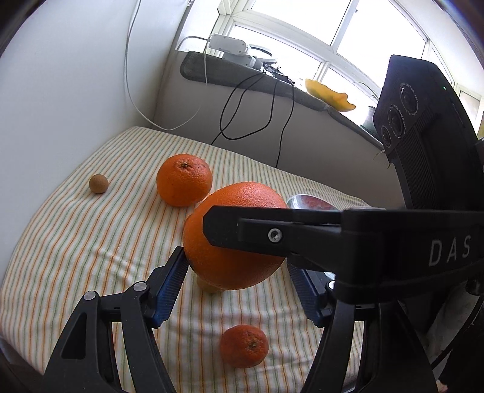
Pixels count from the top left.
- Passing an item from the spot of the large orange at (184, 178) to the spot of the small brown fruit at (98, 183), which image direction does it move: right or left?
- left
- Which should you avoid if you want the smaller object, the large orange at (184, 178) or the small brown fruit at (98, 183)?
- the large orange
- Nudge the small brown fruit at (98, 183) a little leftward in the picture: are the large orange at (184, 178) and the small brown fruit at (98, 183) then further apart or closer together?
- further apart
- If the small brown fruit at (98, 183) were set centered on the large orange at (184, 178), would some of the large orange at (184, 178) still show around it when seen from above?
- yes
